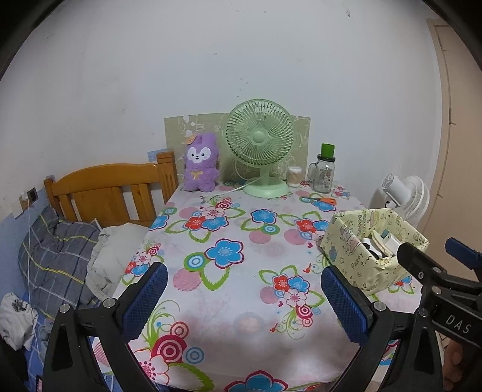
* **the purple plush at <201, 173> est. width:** 12.0 centimeters
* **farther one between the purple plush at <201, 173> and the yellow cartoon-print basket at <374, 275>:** The purple plush
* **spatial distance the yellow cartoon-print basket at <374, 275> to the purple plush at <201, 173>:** 60.1 centimeters
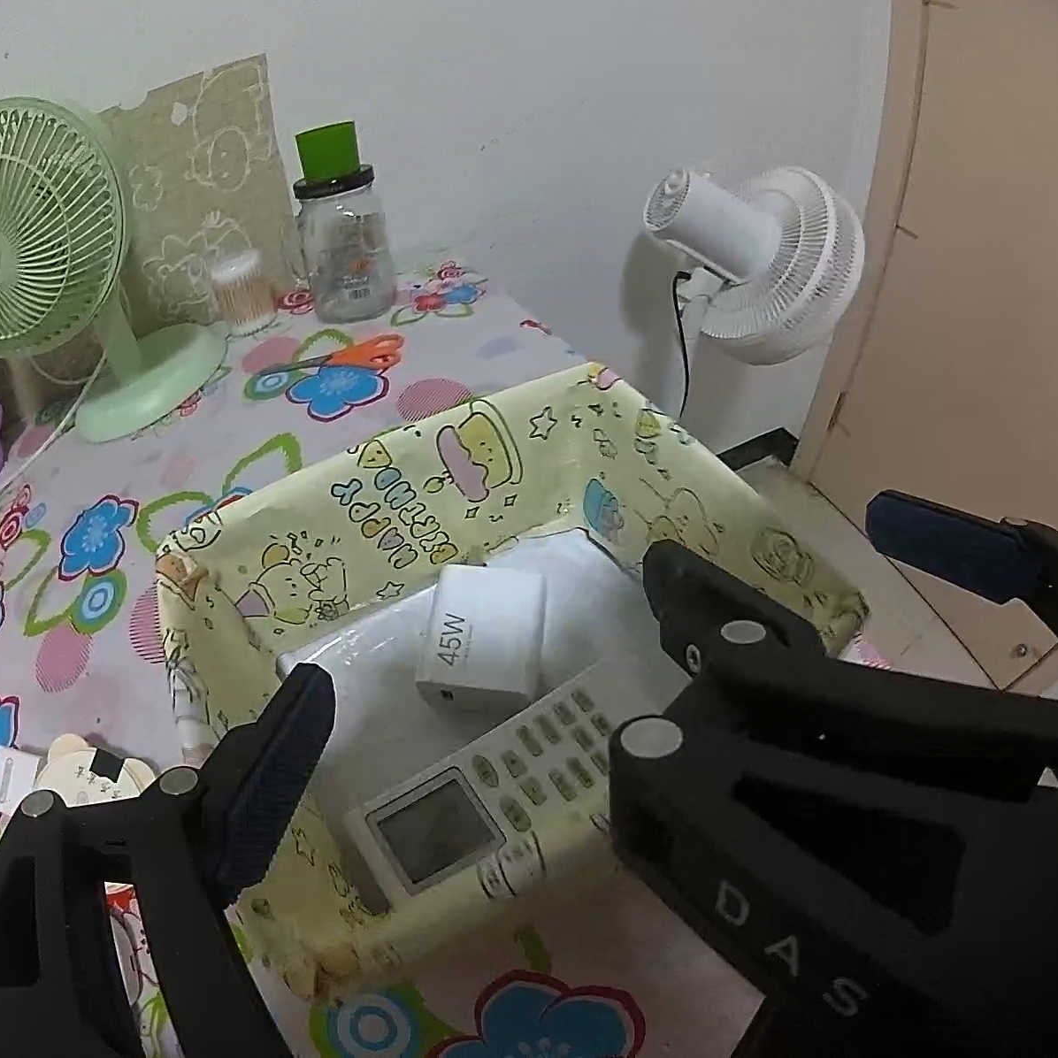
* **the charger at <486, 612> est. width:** 4.6 centimeters
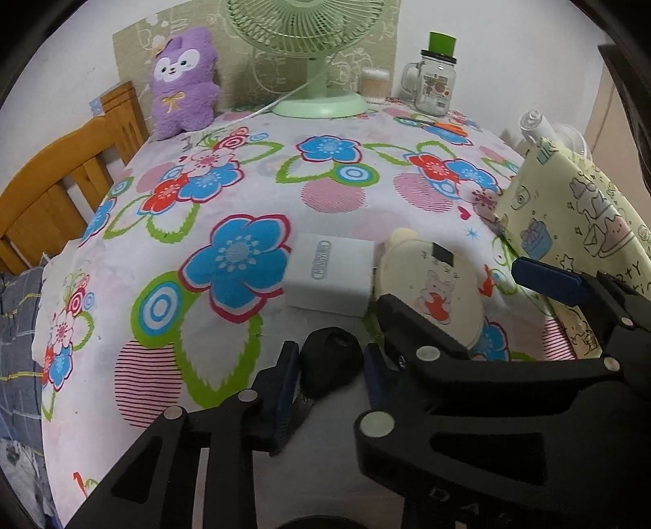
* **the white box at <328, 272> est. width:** 4.5 centimeters
